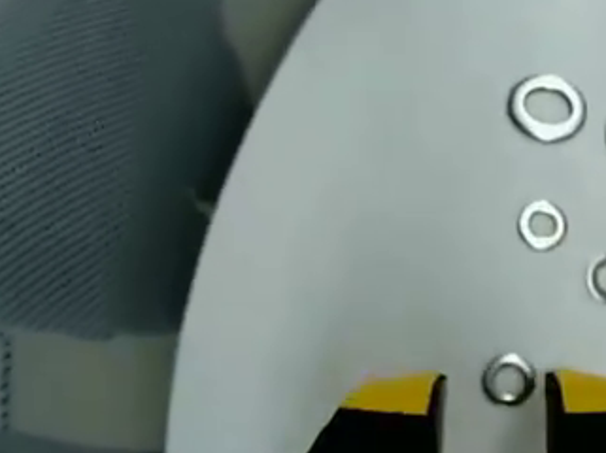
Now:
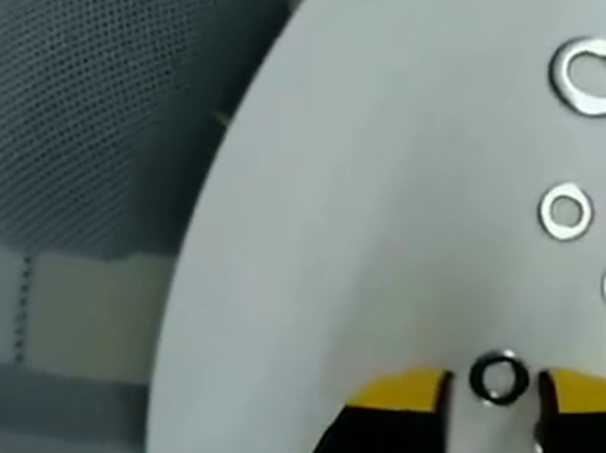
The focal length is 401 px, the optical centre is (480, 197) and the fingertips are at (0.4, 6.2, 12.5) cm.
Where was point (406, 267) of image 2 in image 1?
[404, 293]
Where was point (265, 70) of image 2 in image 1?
[245, 146]
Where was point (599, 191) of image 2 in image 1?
[568, 203]
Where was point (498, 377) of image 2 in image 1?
[508, 381]
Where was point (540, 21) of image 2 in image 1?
[490, 66]
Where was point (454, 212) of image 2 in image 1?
[442, 240]
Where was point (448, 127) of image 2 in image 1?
[426, 168]
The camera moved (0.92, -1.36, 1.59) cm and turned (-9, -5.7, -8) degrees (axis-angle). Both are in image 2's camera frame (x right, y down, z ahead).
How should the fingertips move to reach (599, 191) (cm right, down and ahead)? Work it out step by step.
In image 1: (568, 203)
Lens distortion: small
With the camera's turn undone = (568, 203) rotated by (9, 5.7, 8) degrees = (614, 155)
Disparity in y = 155 - 191 = -36 px
Pixels from centre = 155 - 197 = -42 px
Depth = (focal length * move down - pixels from centre * move ahead) / disparity = (401 * (-1.36) - (-42) * 1.59) / (-36) = (-545.36 - (-66.78)) / (-36) = -478.58 / (-36) = 13.3 cm
Right of the camera: about 4.1 cm
Down from the camera: about -0.2 cm
Offset = (right, down, depth) - fingertips = (4.1, -0.2, 13.3) - (0.4, 6.2, 12.5) = (3.7, -6.4, 0.8) cm
Would the fingertips close on that exact spot? no
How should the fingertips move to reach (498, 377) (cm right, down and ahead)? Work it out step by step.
In image 1: (508, 381)
Lens distortion: noticeable, but triangulation still works here
With the camera's turn undone = (508, 381) rotated by (9, 5.7, 8) degrees = (525, 315)
Disparity in y = 315 - 377 = -62 px
Pixels from centre = 315 - 197 = 118 px
Depth = (focal length * move down - pixels from centre * move ahead) / disparity = (401 * (-1.36) - 118 * 1.59) / (-62) = (-545.36 - 187.62) / (-62) = -732.98 / (-62) = 11.8 cm
Right of the camera: about 0.6 cm
Down from the camera: about 5.7 cm
Offset = (right, down, depth) - fingertips = (0.6, 5.7, 11.8) - (0.4, 6.2, 12.5) = (0.2, -0.5, -0.7) cm
Would the fingertips close on that exact spot? yes
